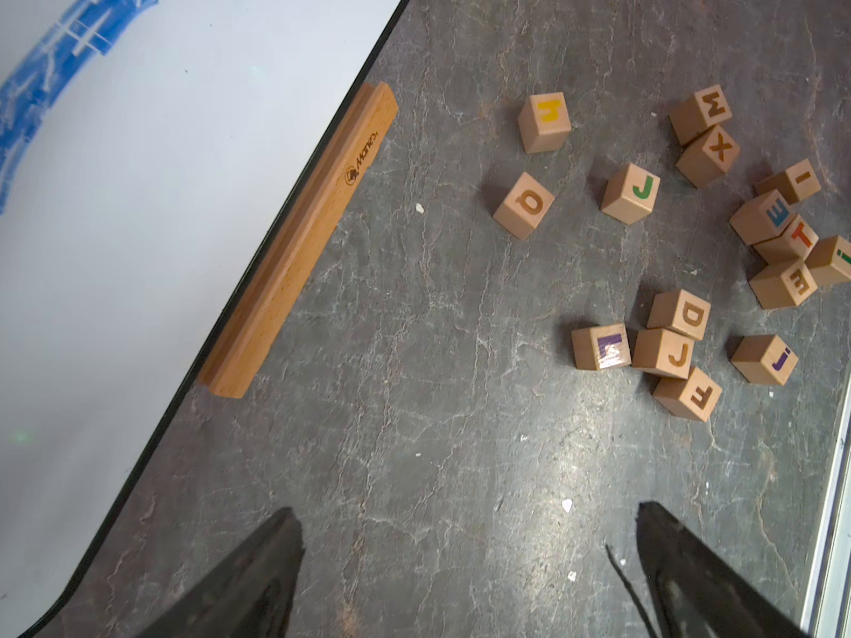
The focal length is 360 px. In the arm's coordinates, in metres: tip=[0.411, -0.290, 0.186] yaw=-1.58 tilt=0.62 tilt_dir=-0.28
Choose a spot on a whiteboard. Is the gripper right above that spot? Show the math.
Whiteboard: at (133, 157)
Where the gripper would land: (425, 423)
Error right in the picture ≈ -0.119 m
Error up in the picture ≈ 0.113 m
Picture right, in the arm's axes = (cos(yaw), sin(yaw)) = (cos(-1.58), sin(-1.58)) = (-0.009, -1.000)
Picture up, in the arm's axes = (-sin(yaw), cos(yaw)) = (1.000, -0.009)
Move = error right × picture right + error up × picture up = -0.119 × (-0.009, -1.000) + 0.113 × (1.000, -0.009) = (0.114, 0.118) m
Goal = tip + move = (0.411, -0.290) + (0.114, 0.118) = (0.525, -0.172) m
Length of the move = √(0.114² + 0.118²) = 0.164 m
Lined up (within 0.02 m)? 0.164 ≥ 0.02, so no
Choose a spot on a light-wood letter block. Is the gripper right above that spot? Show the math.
Light-wood letter block: at (524, 207)
Where the gripper would land: (425, 423)
Error right in the picture ≈ 0.069 m
Error up in the picture ≈ 0.145 m
Picture right, in the arm's axes = (cos(yaw), sin(yaw)) = (cos(-1.58), sin(-1.58)) = (-0.009, -1.000)
Picture up, in the arm's axes = (-sin(yaw), cos(yaw)) = (1.000, -0.009)
Move = error right × picture right + error up × picture up = 0.069 × (-0.009, -1.000) + 0.145 × (1.000, -0.009) = (0.144, -0.070) m
Goal = tip + move = (0.411, -0.290) + (0.144, -0.070) = (0.555, -0.360) m
Length of the move = √(0.144² + (-0.070)²) = 0.160 m
Lined up (within 0.02 m)? 0.160 ≥ 0.02, so no
